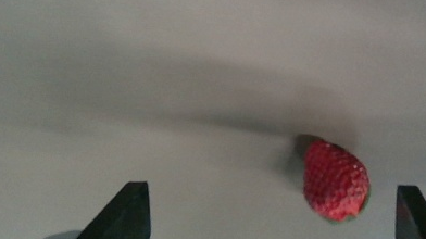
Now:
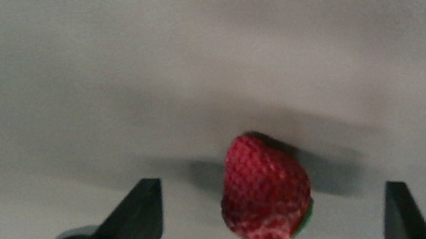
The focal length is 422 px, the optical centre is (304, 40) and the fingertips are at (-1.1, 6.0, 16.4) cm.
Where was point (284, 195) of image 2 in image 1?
[353, 183]
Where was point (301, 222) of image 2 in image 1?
[365, 201]
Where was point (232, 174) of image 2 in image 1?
[313, 170]
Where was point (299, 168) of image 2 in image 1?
[360, 163]
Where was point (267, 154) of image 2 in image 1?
[338, 154]
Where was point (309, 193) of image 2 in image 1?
[368, 180]
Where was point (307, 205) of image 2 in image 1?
[367, 189]
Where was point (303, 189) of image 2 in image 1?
[365, 178]
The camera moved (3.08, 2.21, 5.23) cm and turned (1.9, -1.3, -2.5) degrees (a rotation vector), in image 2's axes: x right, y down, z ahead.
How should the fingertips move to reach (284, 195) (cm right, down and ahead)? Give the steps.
Same point in image 1: (353, 183)
Lens distortion: small
Corrected for the turn = (353, 183) rotated by (-1.9, 1.3, 2.5) degrees = (357, 201)
Disparity in x = 357 - 284 = 73 px
Pixels from centre = 357 - 304 = 53 px
Depth = (focal length · move right - pixels from centre · move ahead) / disparity = (422 · 3.08 - 53 · 5.23) / 73 = (1299.76 - 277.19) / 73 = 1022.57 / 73 = 14.0 cm
Right of the camera = (x - centre x) · depth / focal length = (284 - 304) · 14.0 / 422 = -0.7 cm
Down from the camera = (y - centre y) · depth / focal length = (195 - 40) · 14.0 / 422 = 5.1 cm
From the fingertips = (right, down, depth) - fingertips = (-0.7, 5.1, 14.0) - (-1.1, 6.0, 16.4) = (0.4, -0.9, -2.4) cm
Between the fingers? maybe
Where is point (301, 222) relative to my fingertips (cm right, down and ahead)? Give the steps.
Same point in image 1: (365, 201)
Lens distortion: small
Corrected for the turn = (365, 201) rotated by (-1.9, 1.3, 2.5) degrees = (368, 221)
Disparity in x = 368 - 301 = 67 px
Pixels from centre = 368 - 304 = 64 px
Depth = (focal length · move right - pixels from centre · move ahead) / disparity = (422 · 3.08 - 64 · 5.23) / 67 = (1299.76 - 334.72) / 67 = 965.04 / 67 = 14.4 cm
Right of the camera = (x - centre x) · depth / focal length = (301 - 304) · 14.4 / 422 = -0.1 cm
Down from the camera = (y - centre y) · depth / focal length = (222 - 40) · 14.4 / 422 = 6.2 cm
From the fingertips = (right, down, depth) - fingertips = (-0.1, 6.2, 14.4) - (-1.1, 6.0, 16.4) = (1.0, 0.2, -2.0) cm
Between the fingers? yes
